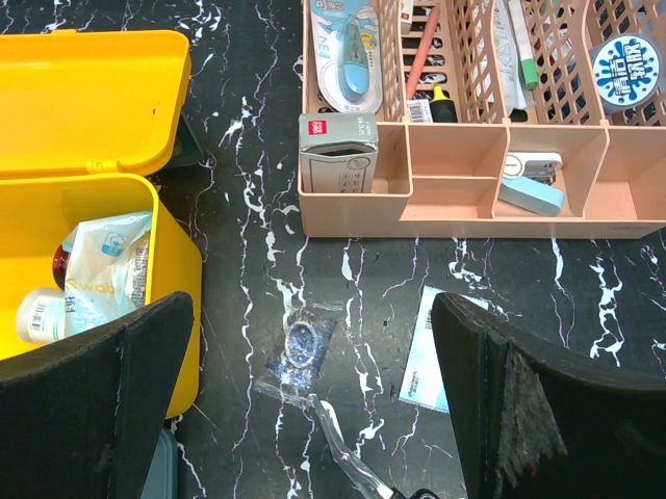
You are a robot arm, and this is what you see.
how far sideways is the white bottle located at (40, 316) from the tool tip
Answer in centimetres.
left by 21.1 centimetres

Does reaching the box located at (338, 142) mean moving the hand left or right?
right

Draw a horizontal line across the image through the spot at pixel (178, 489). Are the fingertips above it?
yes

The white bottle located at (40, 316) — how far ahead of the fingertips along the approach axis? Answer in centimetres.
7.8 centimetres

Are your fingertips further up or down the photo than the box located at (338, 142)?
down

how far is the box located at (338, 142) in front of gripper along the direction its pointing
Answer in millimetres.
151 millimetres

